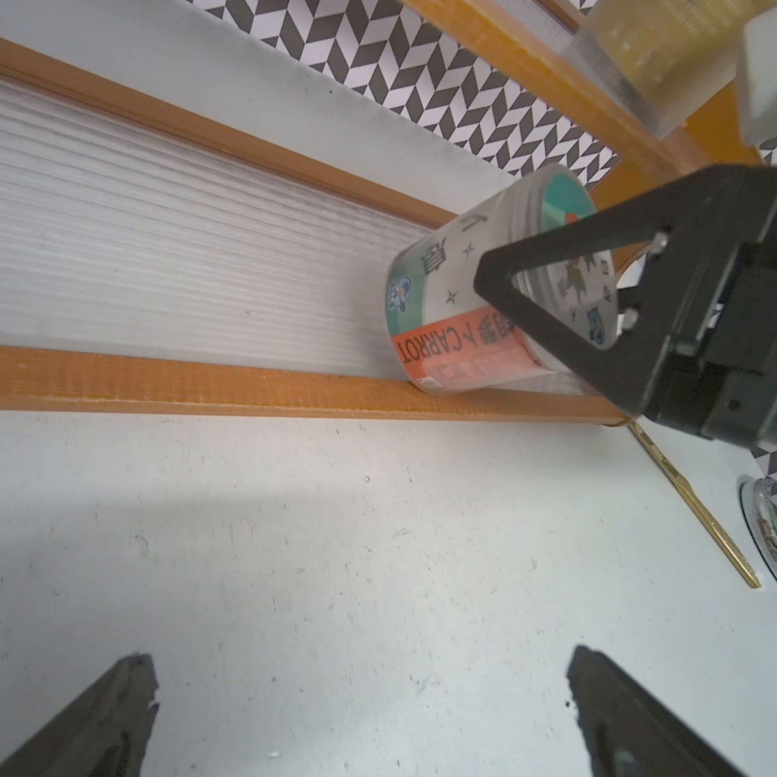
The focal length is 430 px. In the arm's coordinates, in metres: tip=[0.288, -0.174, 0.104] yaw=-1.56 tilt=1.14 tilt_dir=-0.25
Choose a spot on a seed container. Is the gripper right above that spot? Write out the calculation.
Seed container: pixel (455, 296)
Spot straight below the gripper: (214, 686)
Error right in the image ≈ 0.066 m
Error up in the image ≈ 0.143 m
Image right, in the arm's axes = (cos(yaw), sin(yaw)) = (cos(-1.56), sin(-1.56)) = (0.011, -1.000)
Image up, in the arm's axes = (-sin(yaw), cos(yaw)) = (1.000, 0.011)
Move = error right * image right + error up * image up = 0.066 * (0.011, -1.000) + 0.143 * (1.000, 0.011) = (0.144, -0.064) m
Goal = tip + move = (0.288, -0.174) + (0.144, -0.064) = (0.432, -0.238) m
Length of the move = sqrt(0.144^2 + (-0.064)^2) = 0.158 m
Lined up (within 0.02 m)? 0.158 >= 0.02, so no
